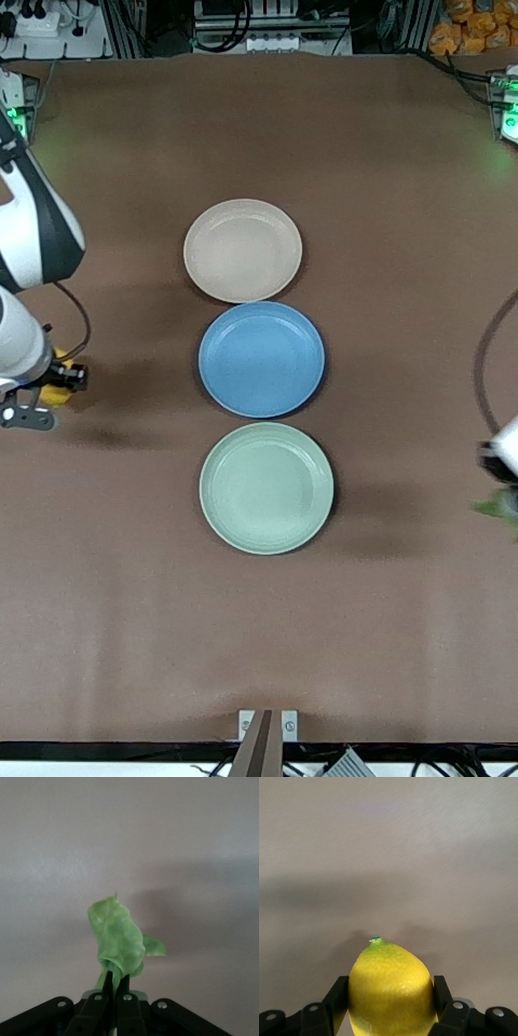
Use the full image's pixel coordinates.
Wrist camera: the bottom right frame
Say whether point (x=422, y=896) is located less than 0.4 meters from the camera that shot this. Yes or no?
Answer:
yes
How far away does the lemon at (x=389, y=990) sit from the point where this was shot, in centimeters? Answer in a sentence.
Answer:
Measured from the camera, the lemon at (x=389, y=990) is 12.8 centimeters away.
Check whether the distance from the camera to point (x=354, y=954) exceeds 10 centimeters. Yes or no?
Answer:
yes
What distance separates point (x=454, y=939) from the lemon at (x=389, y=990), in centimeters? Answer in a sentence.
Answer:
The direct distance between point (x=454, y=939) and the lemon at (x=389, y=990) works out to 9.9 centimeters.
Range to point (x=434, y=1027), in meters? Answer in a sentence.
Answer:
The estimated depth of point (x=434, y=1027) from the camera is 0.086 meters.
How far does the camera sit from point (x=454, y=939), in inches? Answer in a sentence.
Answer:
Point (x=454, y=939) appears at a camera distance of 7.9 inches.
